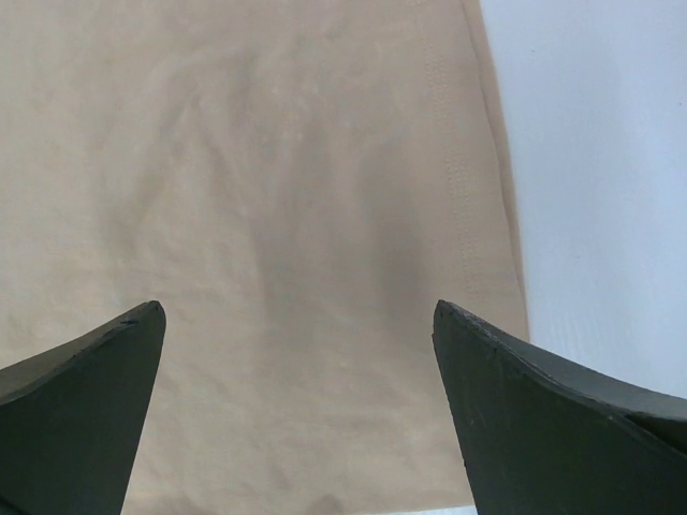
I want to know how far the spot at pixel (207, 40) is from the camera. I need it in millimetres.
230
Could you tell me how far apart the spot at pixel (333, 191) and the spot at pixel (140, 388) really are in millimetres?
134
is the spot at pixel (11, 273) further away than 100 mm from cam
Yes
